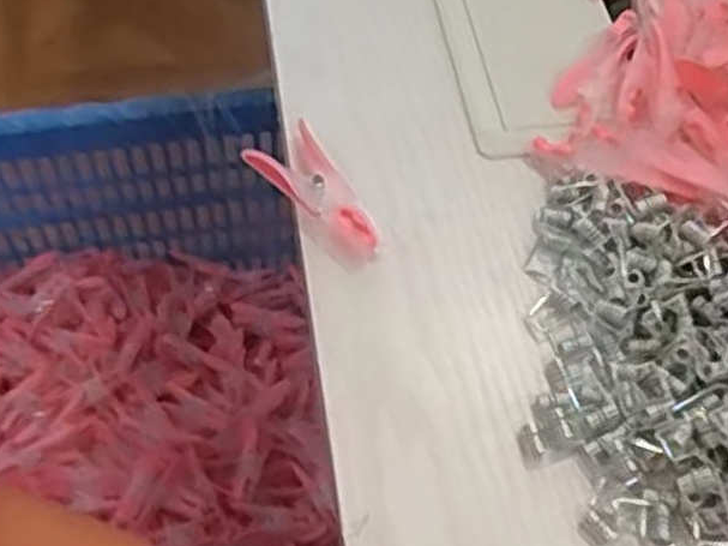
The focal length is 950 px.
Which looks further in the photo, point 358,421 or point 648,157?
point 648,157

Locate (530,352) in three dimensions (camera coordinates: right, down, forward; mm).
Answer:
(71, 33, 415)

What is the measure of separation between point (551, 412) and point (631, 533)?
0.053m

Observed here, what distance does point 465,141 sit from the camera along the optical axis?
479 mm

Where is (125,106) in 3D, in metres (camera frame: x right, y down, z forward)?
(-0.229, -0.160, 0.888)

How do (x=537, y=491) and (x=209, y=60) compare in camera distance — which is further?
(x=209, y=60)

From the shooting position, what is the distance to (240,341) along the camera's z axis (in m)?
1.066

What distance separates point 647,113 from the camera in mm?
469

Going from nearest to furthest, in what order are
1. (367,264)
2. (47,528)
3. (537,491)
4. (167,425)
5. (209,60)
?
(47,528) < (537,491) < (367,264) < (167,425) < (209,60)

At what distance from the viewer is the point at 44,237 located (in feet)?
3.388

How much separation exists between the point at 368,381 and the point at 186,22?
1.325 meters

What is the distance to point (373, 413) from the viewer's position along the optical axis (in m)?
0.396

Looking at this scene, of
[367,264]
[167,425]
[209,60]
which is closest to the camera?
[367,264]

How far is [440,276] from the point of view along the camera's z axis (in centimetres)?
43.4

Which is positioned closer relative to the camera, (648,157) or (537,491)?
(537,491)

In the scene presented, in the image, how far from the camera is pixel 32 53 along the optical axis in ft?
5.014

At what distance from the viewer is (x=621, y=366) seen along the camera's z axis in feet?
1.336

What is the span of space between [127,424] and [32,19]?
92.4 centimetres

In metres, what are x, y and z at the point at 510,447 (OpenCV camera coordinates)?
(0.058, 0.069, 0.394)

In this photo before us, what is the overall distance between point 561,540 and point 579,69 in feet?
0.801

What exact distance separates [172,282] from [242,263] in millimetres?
100

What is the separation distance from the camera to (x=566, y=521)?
38.1 cm

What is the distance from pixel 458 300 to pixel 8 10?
4.481 ft
